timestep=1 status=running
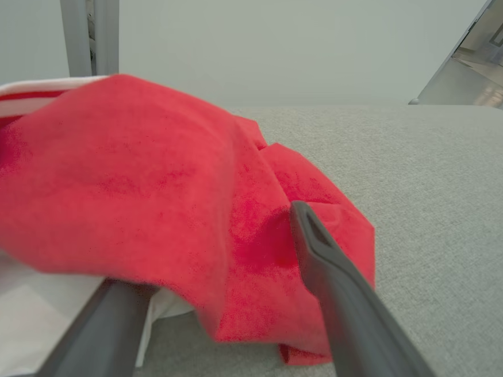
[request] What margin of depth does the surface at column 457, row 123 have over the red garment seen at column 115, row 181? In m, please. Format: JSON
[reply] {"answer_m": 0.386}
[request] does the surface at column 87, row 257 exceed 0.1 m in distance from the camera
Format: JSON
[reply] {"answer": false}
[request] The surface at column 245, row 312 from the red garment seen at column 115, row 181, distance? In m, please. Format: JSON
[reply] {"answer_m": 0.067}
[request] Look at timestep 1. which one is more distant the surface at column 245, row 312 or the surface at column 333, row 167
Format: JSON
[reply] {"answer": "surface at column 333, row 167"}
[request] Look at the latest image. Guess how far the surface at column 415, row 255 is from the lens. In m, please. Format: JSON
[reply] {"answer_m": 0.213}
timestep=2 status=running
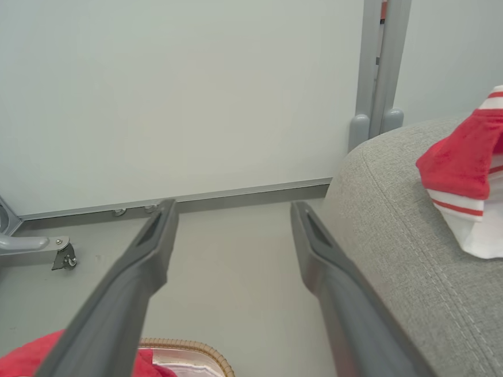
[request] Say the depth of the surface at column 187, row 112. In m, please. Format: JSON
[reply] {"answer_m": 0.583}
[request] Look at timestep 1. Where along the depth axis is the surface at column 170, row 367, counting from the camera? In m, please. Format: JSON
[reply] {"answer_m": 0.122}
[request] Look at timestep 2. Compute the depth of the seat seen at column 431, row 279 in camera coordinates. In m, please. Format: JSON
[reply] {"answer_m": 0.216}
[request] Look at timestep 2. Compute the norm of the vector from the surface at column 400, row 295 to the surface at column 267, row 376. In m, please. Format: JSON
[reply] {"answer_m": 0.324}
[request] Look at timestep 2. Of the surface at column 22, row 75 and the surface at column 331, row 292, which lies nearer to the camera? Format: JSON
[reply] {"answer": "surface at column 331, row 292"}
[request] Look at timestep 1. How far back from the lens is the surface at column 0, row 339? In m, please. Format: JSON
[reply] {"answer_m": 0.117}
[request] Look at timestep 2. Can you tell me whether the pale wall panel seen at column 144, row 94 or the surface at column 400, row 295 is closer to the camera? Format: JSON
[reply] {"answer": "surface at column 400, row 295"}
